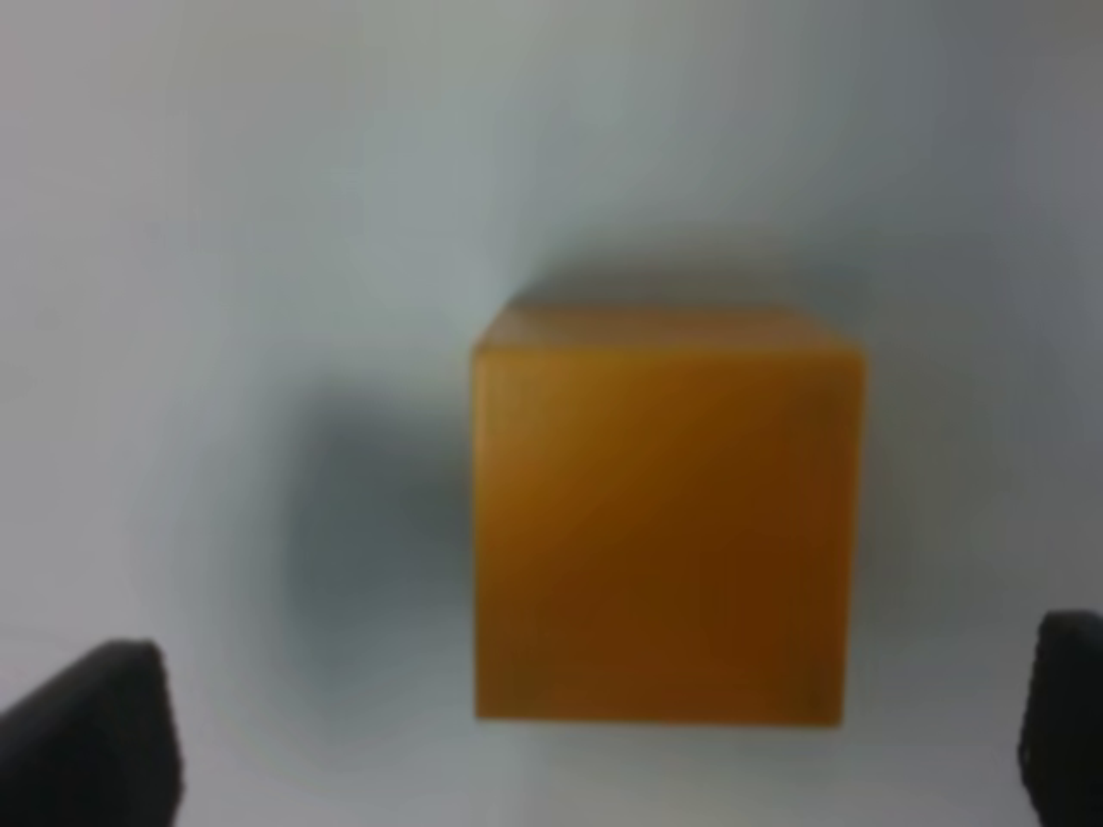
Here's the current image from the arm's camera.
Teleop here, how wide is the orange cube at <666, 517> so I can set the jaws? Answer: I'd say 3.9 centimetres.
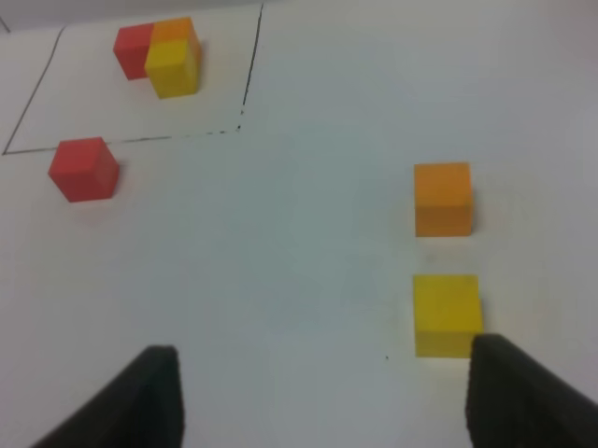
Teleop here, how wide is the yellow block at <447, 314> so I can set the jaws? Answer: I'd say 4.1 centimetres.
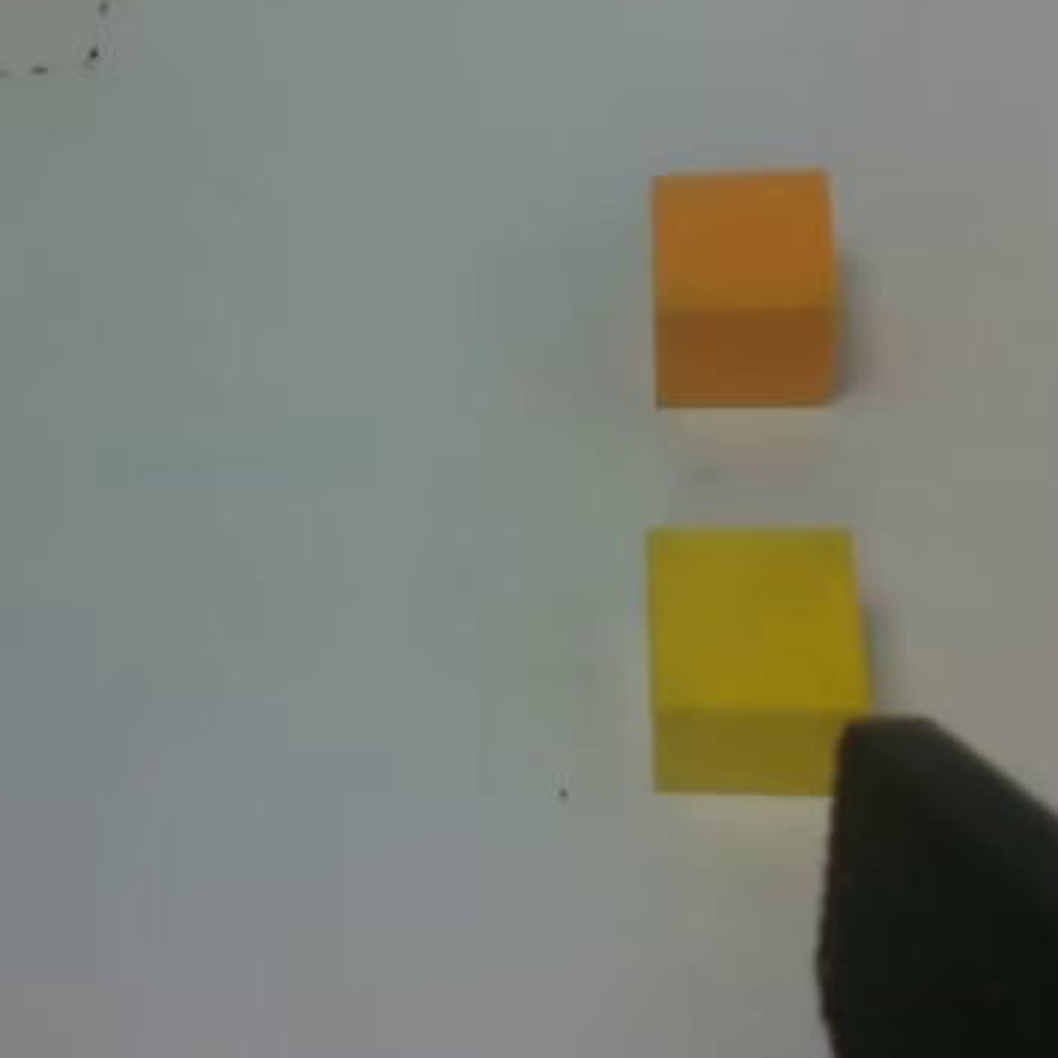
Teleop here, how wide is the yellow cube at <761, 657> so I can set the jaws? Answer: I'd say 4.1 centimetres.
